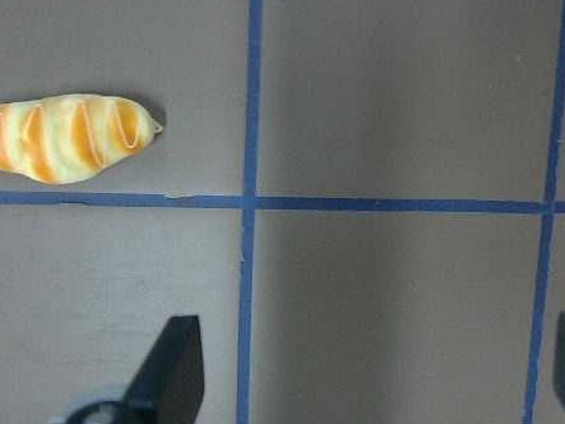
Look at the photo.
point (x=189, y=360) camera distance (centimetres)	14
pixel of the loaf	(x=58, y=138)
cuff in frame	No
